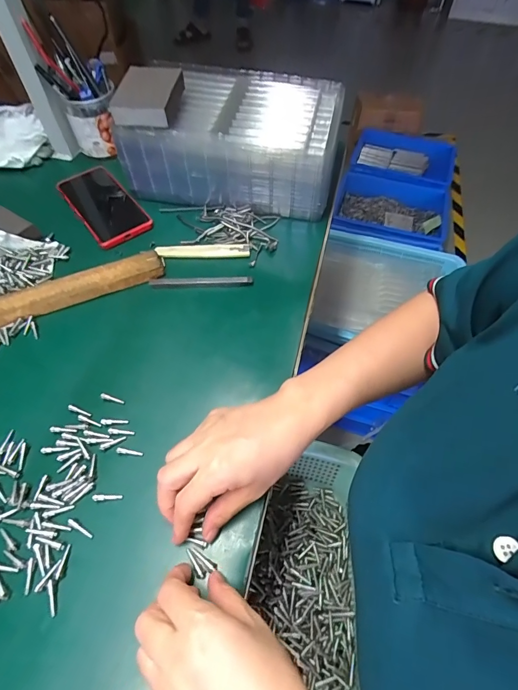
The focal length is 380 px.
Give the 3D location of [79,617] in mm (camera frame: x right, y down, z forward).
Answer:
(-135, 205, 285)

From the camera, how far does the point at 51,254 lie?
0.481m

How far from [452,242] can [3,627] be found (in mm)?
1762

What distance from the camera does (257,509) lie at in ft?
1.051

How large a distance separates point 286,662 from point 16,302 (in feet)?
1.390

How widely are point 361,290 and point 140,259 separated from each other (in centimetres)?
50.0

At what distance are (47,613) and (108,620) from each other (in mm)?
47

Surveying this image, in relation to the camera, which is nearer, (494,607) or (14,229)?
(494,607)

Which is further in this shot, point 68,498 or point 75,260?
point 75,260

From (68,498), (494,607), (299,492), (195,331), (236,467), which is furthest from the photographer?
(299,492)

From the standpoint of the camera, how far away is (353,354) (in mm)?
339

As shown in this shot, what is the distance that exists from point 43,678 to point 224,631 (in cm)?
15.1

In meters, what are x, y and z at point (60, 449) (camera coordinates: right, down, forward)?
(-0.183, 0.096, 0.350)

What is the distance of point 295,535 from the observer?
42.3 cm

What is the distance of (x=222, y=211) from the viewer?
1.700 ft

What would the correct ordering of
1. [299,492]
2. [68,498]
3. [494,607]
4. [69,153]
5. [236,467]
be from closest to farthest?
[494,607] → [236,467] → [68,498] → [299,492] → [69,153]

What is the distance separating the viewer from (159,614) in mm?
252

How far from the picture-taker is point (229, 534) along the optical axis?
0.314 meters

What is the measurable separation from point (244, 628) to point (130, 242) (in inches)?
17.32

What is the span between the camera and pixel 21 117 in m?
0.589

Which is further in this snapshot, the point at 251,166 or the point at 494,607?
the point at 251,166

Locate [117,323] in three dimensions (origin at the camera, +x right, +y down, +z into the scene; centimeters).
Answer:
(-15.9, -2.4, 42.6)

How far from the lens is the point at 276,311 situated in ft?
1.468
